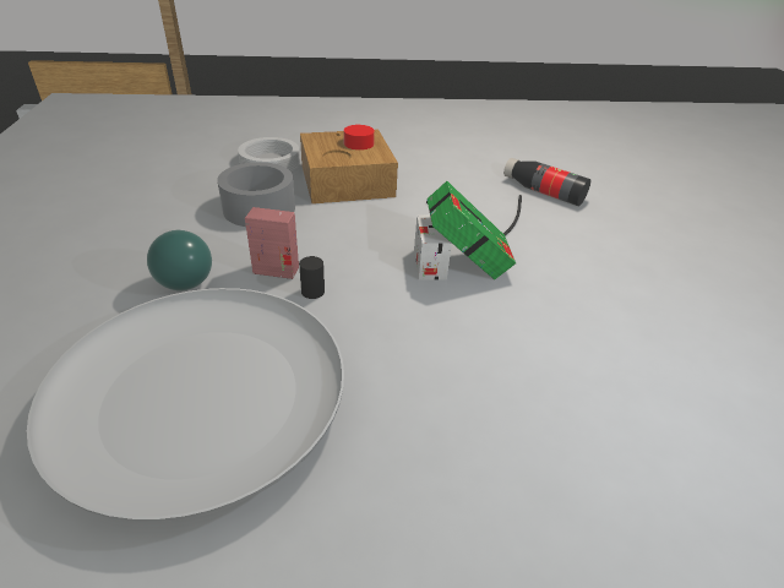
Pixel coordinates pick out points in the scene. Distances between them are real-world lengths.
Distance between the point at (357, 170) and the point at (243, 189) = 16.5 centimetres
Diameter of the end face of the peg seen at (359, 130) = 4.6 centimetres
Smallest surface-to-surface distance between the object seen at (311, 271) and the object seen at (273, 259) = 2.1 centimetres
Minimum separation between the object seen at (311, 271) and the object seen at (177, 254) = 9.9 centimetres
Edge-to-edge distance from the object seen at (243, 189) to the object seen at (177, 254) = 10.1 centimetres
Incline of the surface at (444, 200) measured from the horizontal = 48 deg
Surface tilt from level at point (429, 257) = 90 deg
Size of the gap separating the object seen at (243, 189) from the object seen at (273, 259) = 8.3 centimetres
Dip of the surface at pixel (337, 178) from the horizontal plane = 90 deg
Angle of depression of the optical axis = 38 deg
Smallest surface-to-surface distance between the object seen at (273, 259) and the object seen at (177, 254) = 4.2 centimetres
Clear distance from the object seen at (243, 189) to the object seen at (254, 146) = 5.5 centimetres
